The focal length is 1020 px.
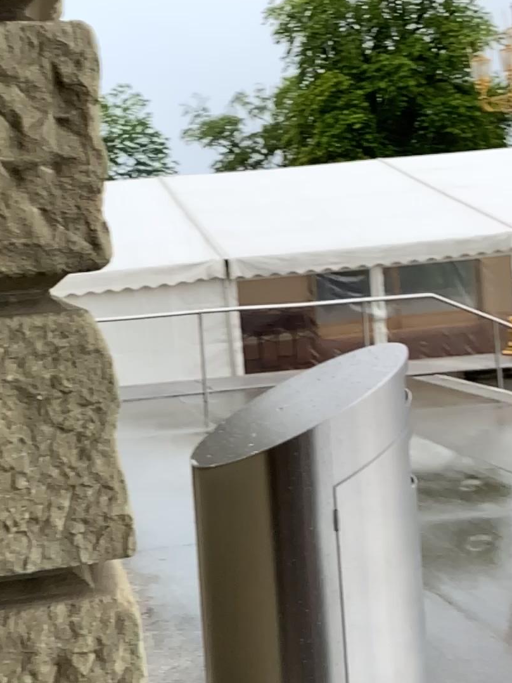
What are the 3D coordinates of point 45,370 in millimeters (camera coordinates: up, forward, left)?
(-50, 1751, 365)

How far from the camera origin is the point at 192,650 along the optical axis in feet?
13.6

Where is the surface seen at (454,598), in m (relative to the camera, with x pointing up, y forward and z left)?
(-1.05, 4.29, -0.81)

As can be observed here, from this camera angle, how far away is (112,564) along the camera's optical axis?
1821mm

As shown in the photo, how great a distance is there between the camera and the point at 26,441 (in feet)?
5.74

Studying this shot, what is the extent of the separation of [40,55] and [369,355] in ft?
3.22

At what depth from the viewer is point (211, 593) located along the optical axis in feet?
7.33

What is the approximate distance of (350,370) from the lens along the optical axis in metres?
2.27

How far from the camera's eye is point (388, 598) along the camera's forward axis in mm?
2188

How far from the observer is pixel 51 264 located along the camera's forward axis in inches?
68.6

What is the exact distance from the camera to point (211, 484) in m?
2.21

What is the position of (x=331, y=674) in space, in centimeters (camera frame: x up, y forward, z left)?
(-68, 213, -15)

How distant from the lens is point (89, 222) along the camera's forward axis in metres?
1.75
